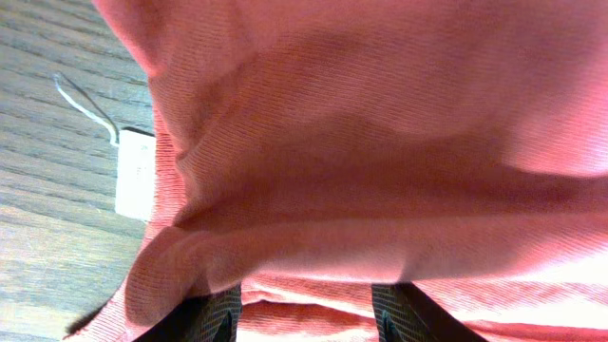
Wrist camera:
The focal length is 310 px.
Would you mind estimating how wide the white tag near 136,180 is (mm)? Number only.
11
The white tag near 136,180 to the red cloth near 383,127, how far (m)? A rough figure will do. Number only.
0.07
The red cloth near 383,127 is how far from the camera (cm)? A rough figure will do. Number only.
8
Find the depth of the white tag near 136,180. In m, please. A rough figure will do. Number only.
0.09
